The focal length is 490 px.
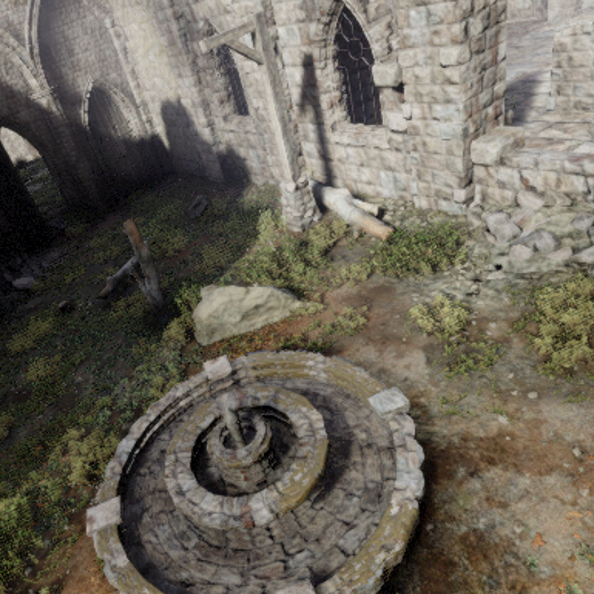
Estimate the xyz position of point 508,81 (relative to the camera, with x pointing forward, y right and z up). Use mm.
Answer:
(16709, 6451, 6682)

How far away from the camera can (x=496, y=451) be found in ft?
19.7

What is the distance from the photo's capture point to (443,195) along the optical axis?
1101 centimetres

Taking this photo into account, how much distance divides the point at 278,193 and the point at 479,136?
676 cm

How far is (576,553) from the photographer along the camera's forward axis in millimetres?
4938

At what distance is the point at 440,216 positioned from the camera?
11.1 meters

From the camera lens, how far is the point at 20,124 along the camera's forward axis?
17605 mm

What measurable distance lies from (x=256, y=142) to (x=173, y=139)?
248 inches

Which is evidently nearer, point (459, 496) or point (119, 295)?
point (459, 496)

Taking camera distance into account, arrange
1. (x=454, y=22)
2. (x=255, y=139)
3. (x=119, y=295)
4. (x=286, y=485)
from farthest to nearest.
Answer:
(x=255, y=139) → (x=119, y=295) → (x=454, y=22) → (x=286, y=485)

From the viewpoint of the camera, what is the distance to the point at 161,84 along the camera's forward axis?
1896 centimetres

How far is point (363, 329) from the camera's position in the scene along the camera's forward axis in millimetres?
8495

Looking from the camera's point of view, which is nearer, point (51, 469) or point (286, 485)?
point (286, 485)

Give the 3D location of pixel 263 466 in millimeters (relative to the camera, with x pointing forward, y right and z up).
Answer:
(5778, -426, -2032)

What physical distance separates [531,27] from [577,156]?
1550 cm

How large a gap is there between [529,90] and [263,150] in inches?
310

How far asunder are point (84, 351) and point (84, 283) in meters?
4.00

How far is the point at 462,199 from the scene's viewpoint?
10683 millimetres

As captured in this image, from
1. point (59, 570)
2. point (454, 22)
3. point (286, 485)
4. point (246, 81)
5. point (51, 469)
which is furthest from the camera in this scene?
point (246, 81)

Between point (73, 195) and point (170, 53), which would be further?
point (73, 195)

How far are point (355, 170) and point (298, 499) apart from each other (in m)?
9.69

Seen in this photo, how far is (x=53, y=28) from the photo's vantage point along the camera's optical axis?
1779cm

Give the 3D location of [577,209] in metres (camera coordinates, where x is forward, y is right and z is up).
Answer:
(9.14, 4.70, 1.46)
